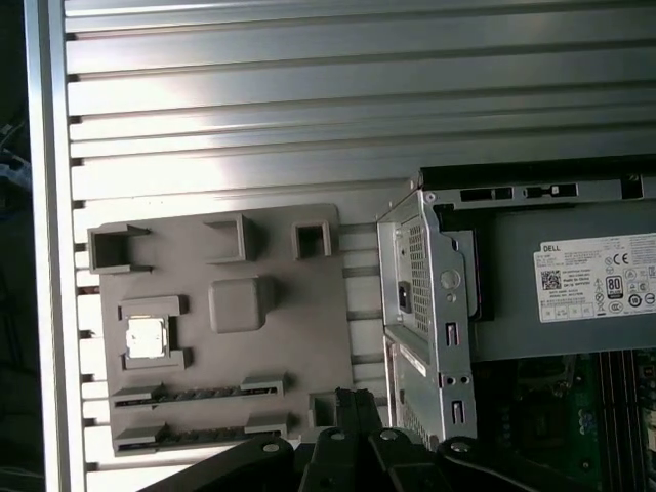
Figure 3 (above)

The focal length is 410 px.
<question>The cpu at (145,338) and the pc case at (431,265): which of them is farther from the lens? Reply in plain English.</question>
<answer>The cpu is further away.</answer>
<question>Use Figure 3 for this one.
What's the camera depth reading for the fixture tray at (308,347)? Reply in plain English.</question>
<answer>Depth: 14.3 inches.</answer>
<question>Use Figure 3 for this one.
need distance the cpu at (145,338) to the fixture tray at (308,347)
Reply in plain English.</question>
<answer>Close to 5.6 inches.</answer>
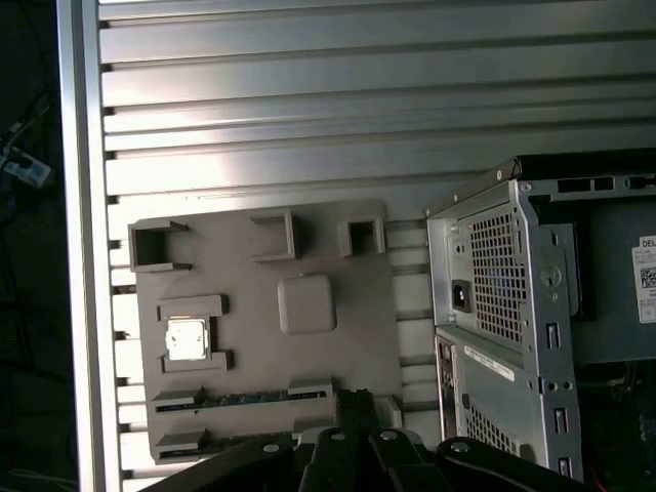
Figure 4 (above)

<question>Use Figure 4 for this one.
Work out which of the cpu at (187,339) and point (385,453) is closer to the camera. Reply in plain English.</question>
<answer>Point (385,453), by the look of it.</answer>
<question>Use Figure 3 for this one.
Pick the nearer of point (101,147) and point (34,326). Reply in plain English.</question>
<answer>Point (101,147), I think.</answer>
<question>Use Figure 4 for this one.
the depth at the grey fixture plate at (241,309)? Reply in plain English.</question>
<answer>Close to 13.6 inches.</answer>
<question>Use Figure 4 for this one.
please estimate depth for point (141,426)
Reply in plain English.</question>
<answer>It's about 13.8 inches away.</answer>
